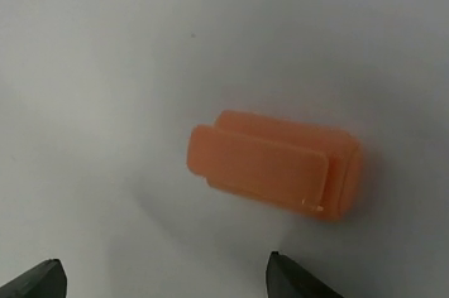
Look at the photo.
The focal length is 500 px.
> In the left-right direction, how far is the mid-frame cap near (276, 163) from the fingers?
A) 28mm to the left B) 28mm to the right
B
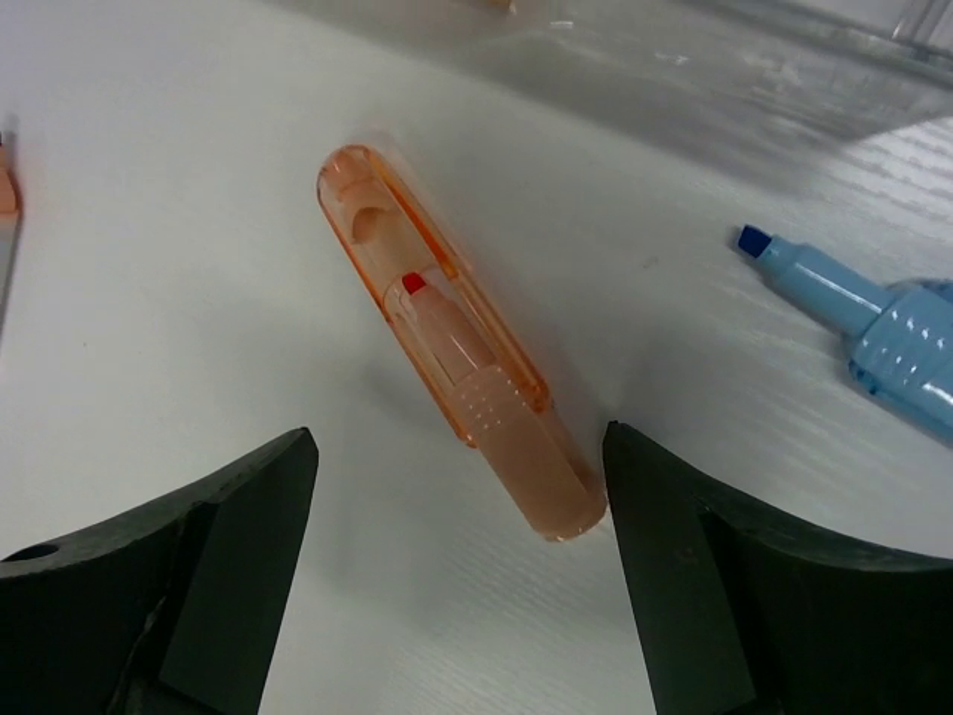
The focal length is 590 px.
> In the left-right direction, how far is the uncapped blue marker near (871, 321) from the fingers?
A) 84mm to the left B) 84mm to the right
B
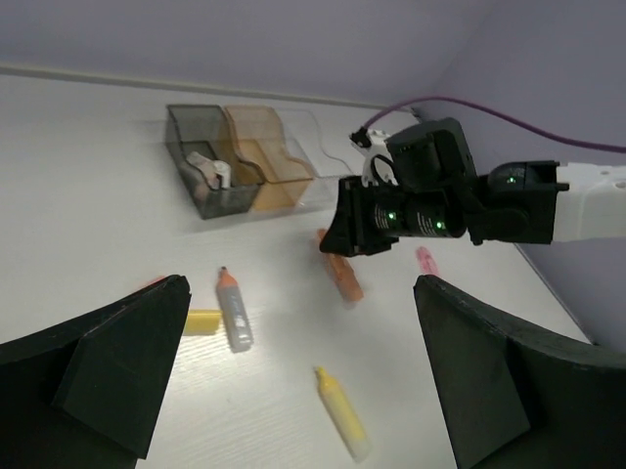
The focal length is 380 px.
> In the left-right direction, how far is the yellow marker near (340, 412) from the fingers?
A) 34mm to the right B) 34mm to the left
A
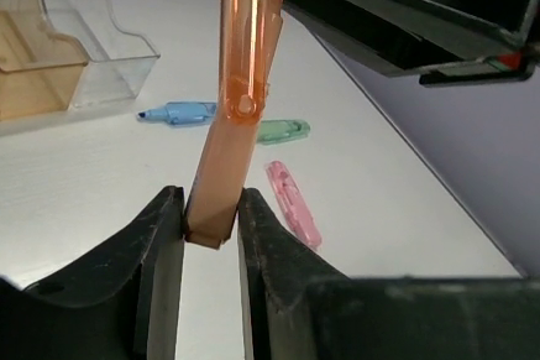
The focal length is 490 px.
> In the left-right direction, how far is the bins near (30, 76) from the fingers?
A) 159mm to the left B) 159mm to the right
A
